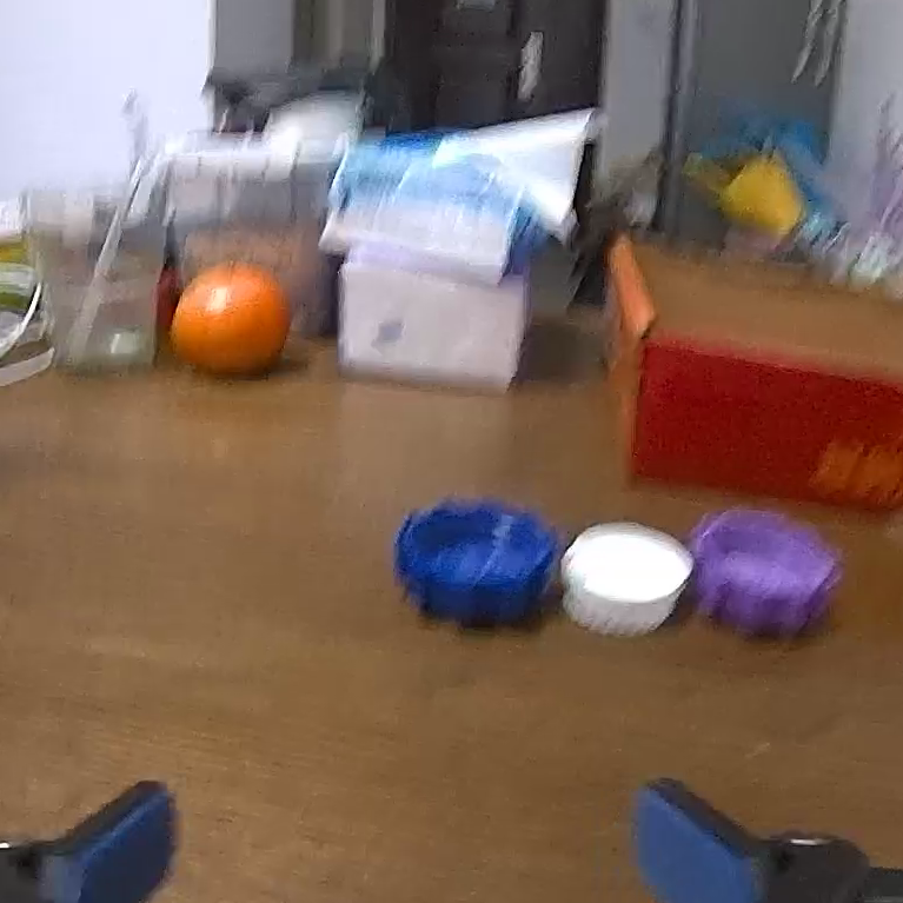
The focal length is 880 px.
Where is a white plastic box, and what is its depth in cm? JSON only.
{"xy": [422, 326], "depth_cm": 46.2}
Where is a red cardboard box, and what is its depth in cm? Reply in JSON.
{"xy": [762, 379], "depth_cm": 34.2}
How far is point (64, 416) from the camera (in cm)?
42.7
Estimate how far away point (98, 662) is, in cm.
26.3
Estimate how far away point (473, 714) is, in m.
0.252
